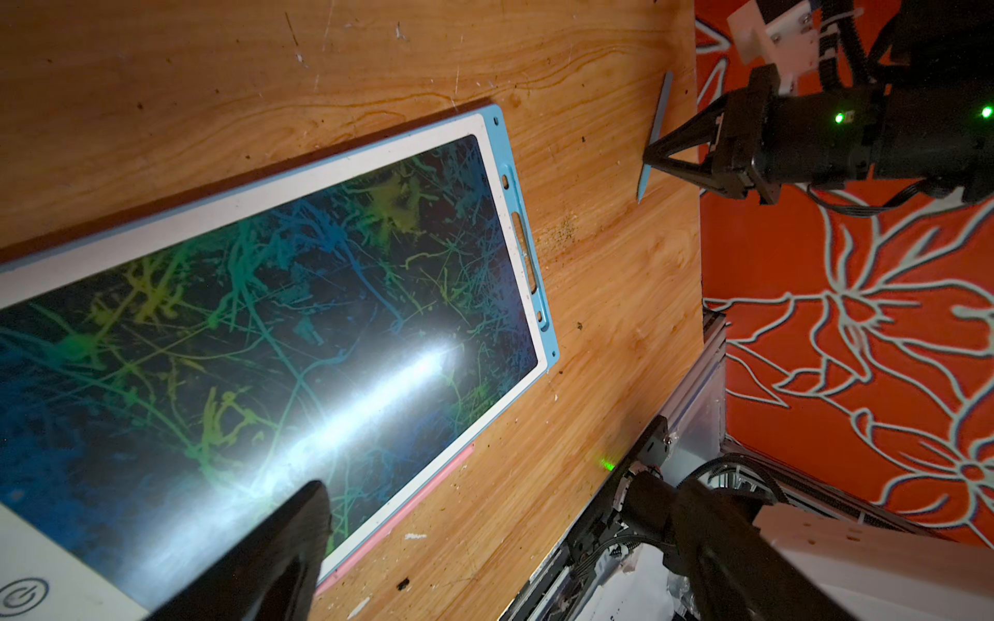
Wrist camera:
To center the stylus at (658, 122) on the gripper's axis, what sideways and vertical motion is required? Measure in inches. 6.1 inches to the right / 3.2 inches up
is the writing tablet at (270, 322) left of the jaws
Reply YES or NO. YES
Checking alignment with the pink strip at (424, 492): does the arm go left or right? left
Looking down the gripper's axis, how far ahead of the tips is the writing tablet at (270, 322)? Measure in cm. 7.5 centimeters
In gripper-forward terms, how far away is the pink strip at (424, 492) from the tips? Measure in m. 0.090 meters
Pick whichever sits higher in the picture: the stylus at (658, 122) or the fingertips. the stylus at (658, 122)
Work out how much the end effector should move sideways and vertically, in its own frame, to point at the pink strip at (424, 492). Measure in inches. 2.0 inches to the left / 4.8 inches down
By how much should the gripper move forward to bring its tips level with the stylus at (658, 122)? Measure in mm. 315 millimeters
